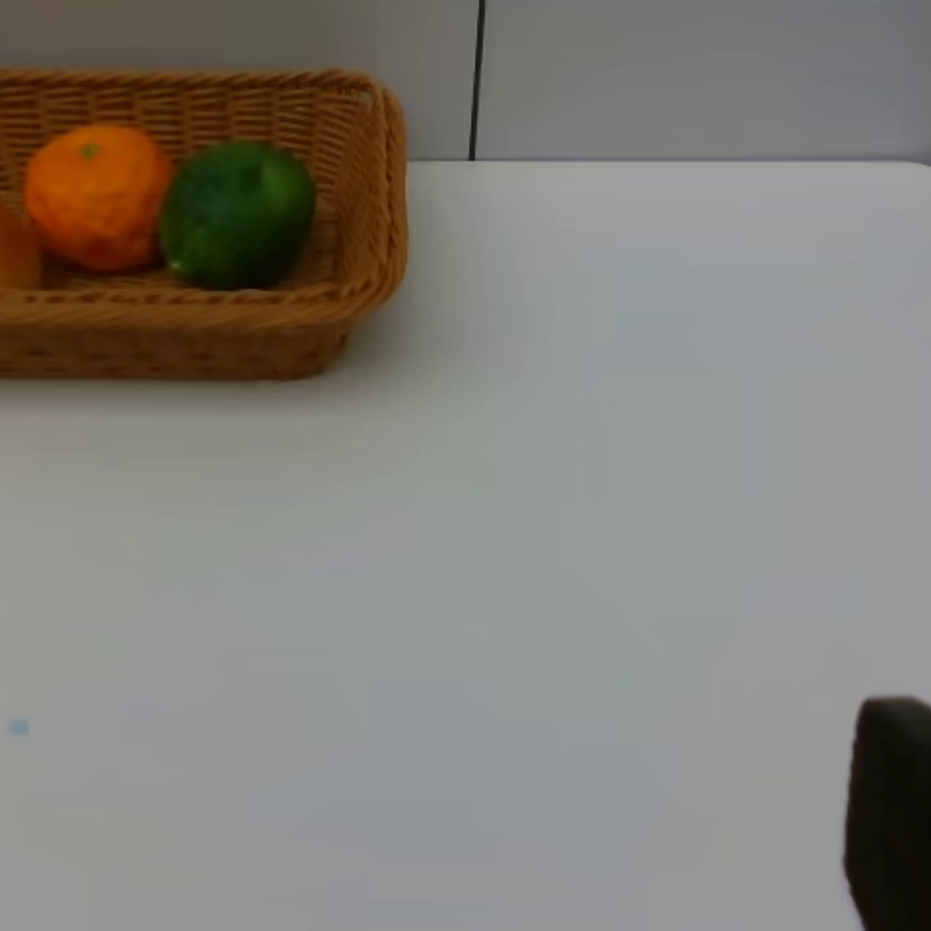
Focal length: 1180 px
<question>Is the separation between the tan basket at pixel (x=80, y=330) and the tool tip below 19 cm?</question>
<answer>nope</answer>
